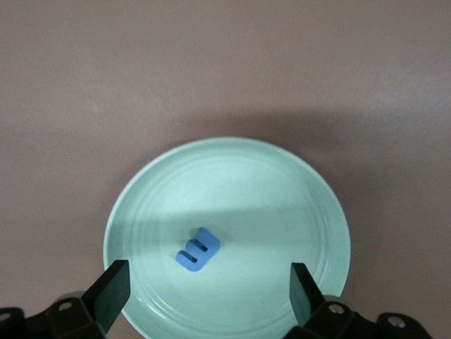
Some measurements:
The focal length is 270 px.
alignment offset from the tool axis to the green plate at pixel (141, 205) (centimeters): left: 6.0, up: 3.0
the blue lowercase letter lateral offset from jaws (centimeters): left: 1.4
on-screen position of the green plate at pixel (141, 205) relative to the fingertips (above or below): above
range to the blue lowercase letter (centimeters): 23.5
